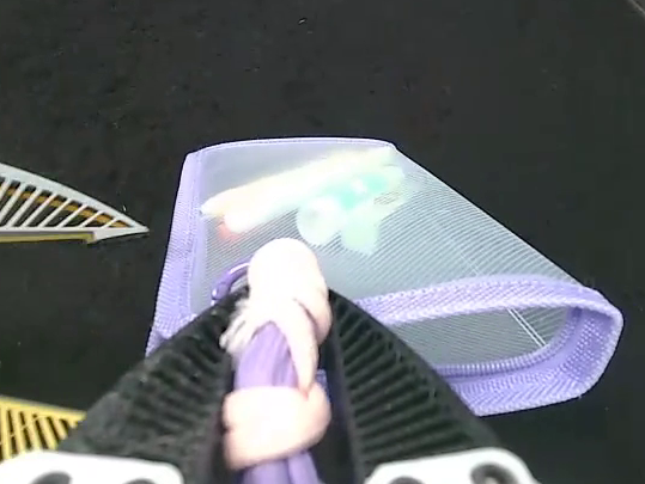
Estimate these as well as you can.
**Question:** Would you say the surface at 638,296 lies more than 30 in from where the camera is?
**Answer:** No.

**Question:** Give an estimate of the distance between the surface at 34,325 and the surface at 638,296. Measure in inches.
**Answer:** 13.8

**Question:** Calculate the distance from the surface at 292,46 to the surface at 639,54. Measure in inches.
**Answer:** 9.6

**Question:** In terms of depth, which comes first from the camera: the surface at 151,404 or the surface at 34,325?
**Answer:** surface at 151,404

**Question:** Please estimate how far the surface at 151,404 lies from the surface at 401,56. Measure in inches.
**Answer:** 11.7

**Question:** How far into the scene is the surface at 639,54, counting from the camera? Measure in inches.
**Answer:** 14.6

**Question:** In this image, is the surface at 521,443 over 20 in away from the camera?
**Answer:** No.

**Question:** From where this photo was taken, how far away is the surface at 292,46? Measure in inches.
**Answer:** 12.9

